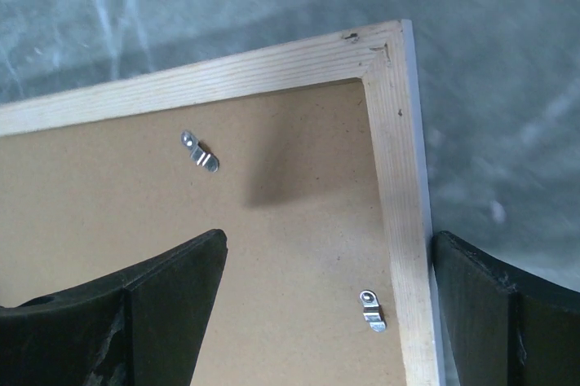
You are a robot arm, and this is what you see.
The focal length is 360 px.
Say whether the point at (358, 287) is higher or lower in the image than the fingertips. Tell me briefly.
In the image, the point at (358, 287) appears lower than the fingertips.
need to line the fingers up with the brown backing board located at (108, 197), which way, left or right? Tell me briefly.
Left, no doubt.
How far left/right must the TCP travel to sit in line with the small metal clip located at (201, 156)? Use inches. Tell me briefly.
Approximately 2.4 inches to the left.
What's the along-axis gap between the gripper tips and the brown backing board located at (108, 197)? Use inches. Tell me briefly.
About 1.8 inches.
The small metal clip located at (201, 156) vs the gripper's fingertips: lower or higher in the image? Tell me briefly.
The small metal clip located at (201, 156) is higher in the image.
